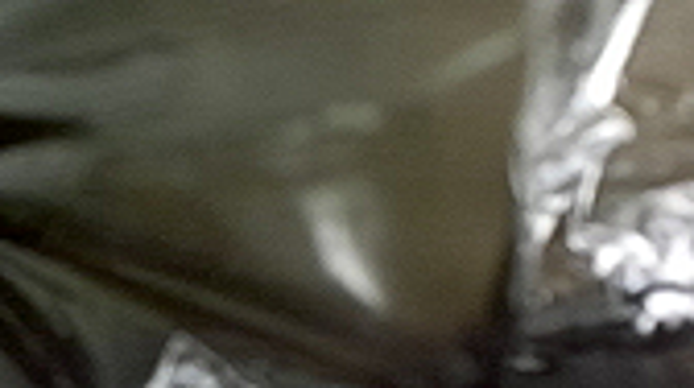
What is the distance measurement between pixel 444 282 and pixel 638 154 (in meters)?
0.07

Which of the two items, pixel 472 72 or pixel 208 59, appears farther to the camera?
pixel 208 59

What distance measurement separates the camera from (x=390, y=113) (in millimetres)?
133

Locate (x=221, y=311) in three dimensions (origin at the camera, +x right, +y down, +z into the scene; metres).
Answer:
(-0.051, 0.048, 0.153)

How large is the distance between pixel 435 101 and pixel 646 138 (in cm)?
6.8

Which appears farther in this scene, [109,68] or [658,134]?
[109,68]

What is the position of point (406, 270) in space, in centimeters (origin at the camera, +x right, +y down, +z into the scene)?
(2.2, 2.8, 13.6)

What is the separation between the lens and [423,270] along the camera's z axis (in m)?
0.14

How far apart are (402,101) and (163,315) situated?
133 millimetres

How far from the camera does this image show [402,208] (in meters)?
0.13

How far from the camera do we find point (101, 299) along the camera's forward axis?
0.17 meters

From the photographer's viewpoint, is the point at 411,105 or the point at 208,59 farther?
the point at 208,59

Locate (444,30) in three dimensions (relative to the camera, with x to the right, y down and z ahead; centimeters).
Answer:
(3.3, -5.6, 12.8)

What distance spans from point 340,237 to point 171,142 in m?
0.08

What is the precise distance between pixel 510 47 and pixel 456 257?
0.07 m

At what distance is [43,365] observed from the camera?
17.8cm

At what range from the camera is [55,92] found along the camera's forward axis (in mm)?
172

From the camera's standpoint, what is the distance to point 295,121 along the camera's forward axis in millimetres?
142

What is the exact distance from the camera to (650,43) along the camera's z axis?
12.0 centimetres

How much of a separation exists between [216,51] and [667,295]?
7.13 inches

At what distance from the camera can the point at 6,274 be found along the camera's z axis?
0.15 metres
